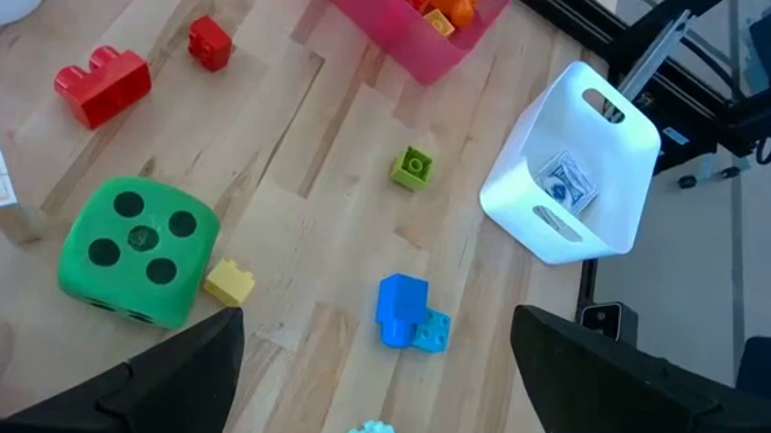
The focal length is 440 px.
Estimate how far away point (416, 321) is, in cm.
36.6
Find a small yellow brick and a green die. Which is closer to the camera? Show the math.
Small yellow brick: at (228, 283), depth ~ 31.9 cm
Green die: at (139, 243), depth ~ 26.1 cm
Depths: 26.1 < 31.9
Closer to the camera: green die
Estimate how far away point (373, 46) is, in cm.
47.9
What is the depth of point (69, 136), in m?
0.339
